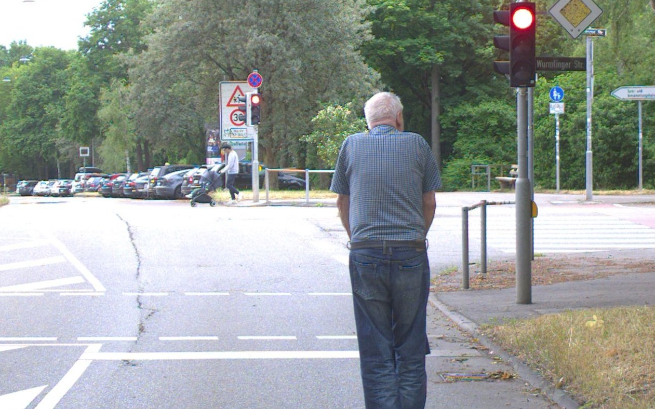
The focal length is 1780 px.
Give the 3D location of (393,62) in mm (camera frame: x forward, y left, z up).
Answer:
(67187, -2509, 5352)

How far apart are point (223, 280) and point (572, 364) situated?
10764mm

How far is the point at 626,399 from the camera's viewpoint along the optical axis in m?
10.5

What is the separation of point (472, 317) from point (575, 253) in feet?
36.3

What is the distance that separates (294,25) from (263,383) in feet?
157

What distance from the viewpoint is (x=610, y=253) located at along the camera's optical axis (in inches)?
1095

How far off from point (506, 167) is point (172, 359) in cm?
5185

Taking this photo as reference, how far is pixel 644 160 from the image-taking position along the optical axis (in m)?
50.8

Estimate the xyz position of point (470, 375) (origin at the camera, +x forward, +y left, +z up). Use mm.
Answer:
(13282, -1066, -1267)

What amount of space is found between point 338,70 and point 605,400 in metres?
49.6

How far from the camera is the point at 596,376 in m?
11.4

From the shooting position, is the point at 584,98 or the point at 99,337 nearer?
the point at 99,337

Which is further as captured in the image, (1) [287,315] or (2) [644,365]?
(1) [287,315]

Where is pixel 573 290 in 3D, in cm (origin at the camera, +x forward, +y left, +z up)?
(2019, -279, -98)

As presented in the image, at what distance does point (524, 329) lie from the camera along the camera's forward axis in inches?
594

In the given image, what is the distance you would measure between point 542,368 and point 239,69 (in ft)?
171

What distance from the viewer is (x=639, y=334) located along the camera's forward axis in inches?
507

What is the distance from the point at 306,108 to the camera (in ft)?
192

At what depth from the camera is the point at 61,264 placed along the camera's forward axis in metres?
24.7

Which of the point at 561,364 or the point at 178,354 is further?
the point at 178,354

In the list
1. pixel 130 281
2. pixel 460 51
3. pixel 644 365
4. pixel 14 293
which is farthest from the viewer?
pixel 460 51

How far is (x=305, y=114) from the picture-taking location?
192ft

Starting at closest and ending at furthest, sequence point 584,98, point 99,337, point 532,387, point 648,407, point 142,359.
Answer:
point 648,407
point 532,387
point 142,359
point 99,337
point 584,98
